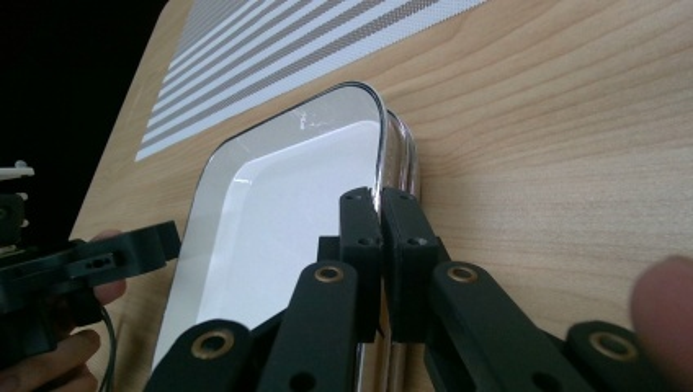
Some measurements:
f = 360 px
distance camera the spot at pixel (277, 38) 29.4 cm
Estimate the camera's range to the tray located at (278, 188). 20.5 cm
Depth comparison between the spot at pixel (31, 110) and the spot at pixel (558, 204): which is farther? the spot at pixel (31, 110)
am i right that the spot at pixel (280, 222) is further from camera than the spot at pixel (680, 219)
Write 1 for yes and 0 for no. 1
